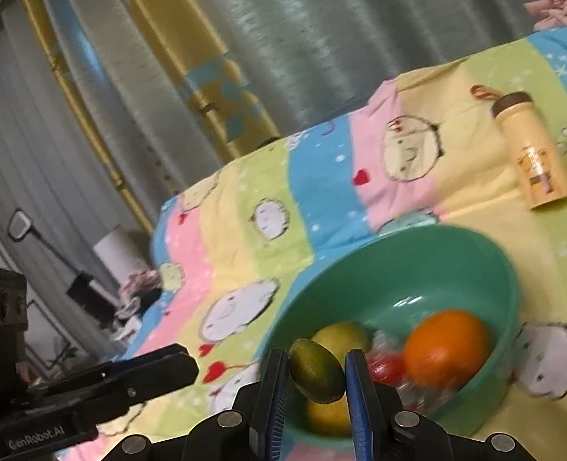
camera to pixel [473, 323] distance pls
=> Approx. 18.3 centimeters
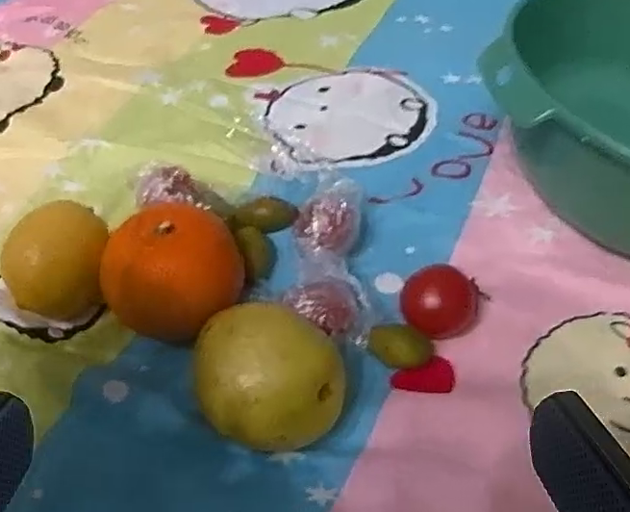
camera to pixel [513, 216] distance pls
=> Approx. 31.0 centimeters
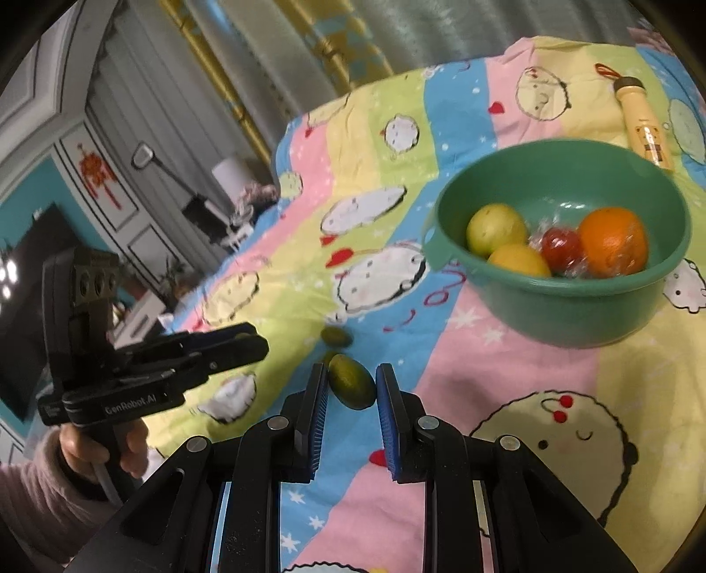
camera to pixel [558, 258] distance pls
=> Approx. 14.5 centimeters
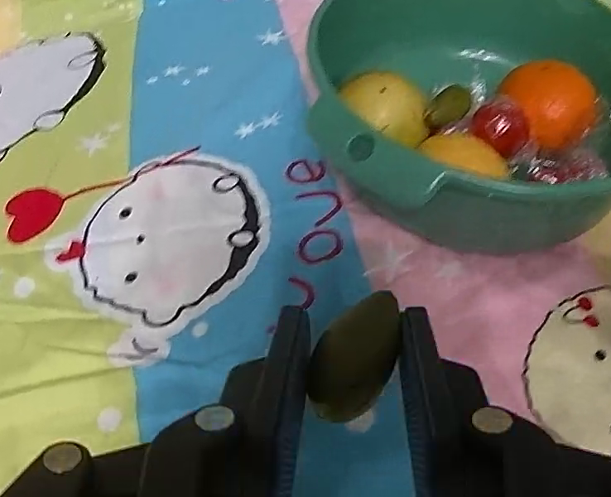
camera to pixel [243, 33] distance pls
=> Approx. 37.3 centimeters
